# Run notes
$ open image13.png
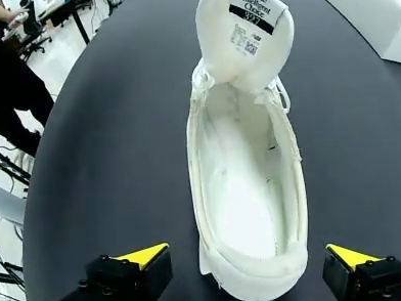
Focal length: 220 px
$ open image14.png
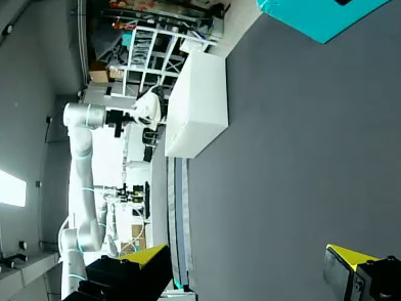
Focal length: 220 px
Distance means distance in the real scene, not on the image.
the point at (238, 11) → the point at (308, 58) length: 300.7 centimeters
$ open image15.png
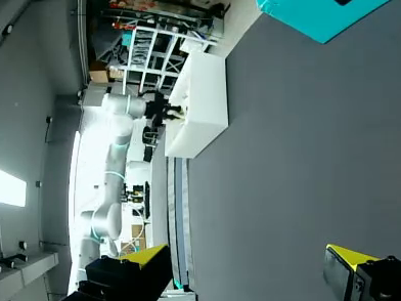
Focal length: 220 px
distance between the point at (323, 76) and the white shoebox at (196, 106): 41.5 centimeters
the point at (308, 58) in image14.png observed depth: 37.8 centimeters
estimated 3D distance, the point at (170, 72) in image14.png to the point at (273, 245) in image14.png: 437.3 centimeters
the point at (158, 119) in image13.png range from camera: 28.4 centimeters
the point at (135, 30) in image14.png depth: 301.1 centimeters
